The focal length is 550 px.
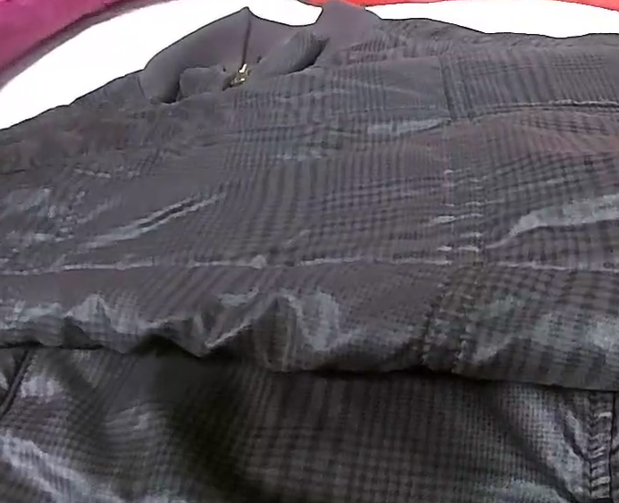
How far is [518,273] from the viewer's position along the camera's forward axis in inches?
4.31

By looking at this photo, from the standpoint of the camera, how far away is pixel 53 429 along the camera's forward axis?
5.18 inches

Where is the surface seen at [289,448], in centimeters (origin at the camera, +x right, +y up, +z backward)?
(-0.4, -4.2, -11.3)

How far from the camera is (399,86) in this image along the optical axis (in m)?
0.22

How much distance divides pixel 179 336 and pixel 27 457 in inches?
2.19

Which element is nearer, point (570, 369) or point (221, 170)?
point (570, 369)

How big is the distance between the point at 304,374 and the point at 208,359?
26 millimetres

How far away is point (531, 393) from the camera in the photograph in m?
0.11

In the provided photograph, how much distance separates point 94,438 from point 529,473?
0.10m

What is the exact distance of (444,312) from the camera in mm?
107

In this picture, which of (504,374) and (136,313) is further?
(136,313)

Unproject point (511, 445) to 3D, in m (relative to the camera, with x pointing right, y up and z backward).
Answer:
(0.042, -0.039, -0.102)

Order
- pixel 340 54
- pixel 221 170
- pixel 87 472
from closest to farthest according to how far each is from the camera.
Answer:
1. pixel 87 472
2. pixel 221 170
3. pixel 340 54

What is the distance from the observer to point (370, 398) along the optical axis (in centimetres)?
11.9

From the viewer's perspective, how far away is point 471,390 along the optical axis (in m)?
0.12

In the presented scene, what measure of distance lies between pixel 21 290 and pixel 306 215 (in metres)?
0.09

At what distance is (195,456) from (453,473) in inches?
2.23

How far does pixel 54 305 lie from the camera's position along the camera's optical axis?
0.490ft

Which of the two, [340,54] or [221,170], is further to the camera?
[340,54]

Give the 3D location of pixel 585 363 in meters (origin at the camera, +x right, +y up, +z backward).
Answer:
(0.053, -0.020, -0.095)

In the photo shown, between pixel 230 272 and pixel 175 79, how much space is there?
26.1 centimetres

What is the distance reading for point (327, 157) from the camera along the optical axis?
17.4cm

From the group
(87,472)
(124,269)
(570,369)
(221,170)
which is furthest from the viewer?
(221,170)
